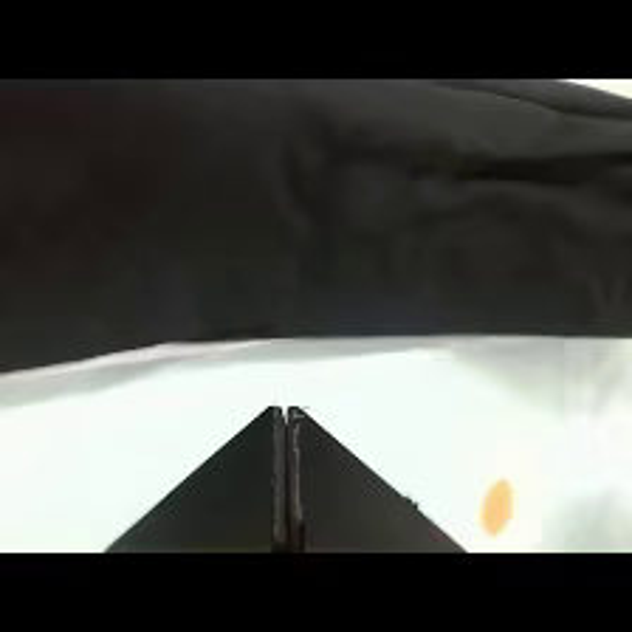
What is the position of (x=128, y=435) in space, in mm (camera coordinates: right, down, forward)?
(-71, 47, 290)

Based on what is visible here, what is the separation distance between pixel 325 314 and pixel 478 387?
143 millimetres

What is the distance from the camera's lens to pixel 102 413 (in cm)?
28.3

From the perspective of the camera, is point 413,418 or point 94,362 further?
point 413,418

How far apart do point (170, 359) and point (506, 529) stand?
0.921 ft

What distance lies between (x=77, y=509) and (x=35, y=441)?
0.034 m

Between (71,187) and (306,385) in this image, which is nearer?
(71,187)

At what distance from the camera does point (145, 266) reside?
28.6cm

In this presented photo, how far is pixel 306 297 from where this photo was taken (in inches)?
13.34

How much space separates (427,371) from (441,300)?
4.4 cm

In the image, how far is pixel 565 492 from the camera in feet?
1.649

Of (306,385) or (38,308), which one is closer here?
(38,308)

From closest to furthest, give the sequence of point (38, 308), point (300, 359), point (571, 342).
1. point (38, 308)
2. point (300, 359)
3. point (571, 342)

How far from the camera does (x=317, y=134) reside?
338 mm

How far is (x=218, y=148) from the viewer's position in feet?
1.000

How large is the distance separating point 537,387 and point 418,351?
0.127 metres

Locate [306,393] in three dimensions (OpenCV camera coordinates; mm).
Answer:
(6, 34, 349)

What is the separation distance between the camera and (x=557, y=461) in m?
0.495

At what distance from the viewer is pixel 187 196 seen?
0.297 metres

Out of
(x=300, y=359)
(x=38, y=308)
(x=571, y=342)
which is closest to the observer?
(x=38, y=308)

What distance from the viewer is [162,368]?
0.981 feet

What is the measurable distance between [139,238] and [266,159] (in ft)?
0.252

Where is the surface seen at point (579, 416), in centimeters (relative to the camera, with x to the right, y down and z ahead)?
(21.5, 6.7, 51.2)
